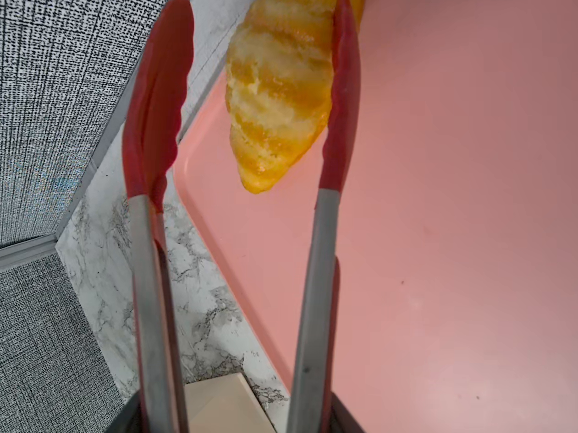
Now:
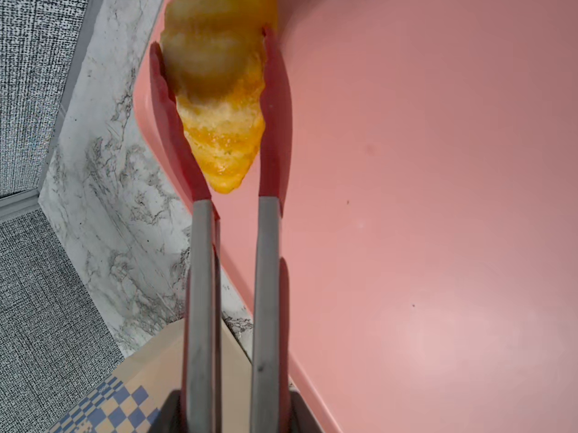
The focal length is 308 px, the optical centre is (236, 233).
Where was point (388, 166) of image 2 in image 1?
[449, 251]
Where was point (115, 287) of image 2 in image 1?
[128, 340]
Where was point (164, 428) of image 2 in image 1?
on the gripper
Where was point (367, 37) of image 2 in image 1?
[429, 129]
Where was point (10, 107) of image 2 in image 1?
[44, 161]
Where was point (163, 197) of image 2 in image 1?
[192, 256]
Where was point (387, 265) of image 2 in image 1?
[446, 350]
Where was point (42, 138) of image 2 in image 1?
[69, 188]
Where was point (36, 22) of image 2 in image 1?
[81, 88]
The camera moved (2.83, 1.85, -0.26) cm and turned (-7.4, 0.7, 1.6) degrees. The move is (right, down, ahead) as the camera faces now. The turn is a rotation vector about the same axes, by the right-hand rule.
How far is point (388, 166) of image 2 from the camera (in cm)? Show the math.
Same point in image 1: (449, 251)
Lens distortion: small
With the camera's turn undone = (449, 251) rotated by (7.4, -0.7, -1.6) degrees = (444, 205)
Disparity in x = 444 - 388 = 56 px
Pixels from centre = 444 - 236 = 208 px
Depth = (focal length * move right - pixels from centre * move ahead) / disparity = (308 * 2.83 - 208 * (-0.26)) / 56 = (871.64 - (-54.08)) / 56 = 925.72 / 56 = 16.5 cm
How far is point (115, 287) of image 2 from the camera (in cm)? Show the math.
Same point in image 1: (128, 340)
Lens distortion: small, but non-square pixels can throw off triangulation
Depth: about 57.3 cm
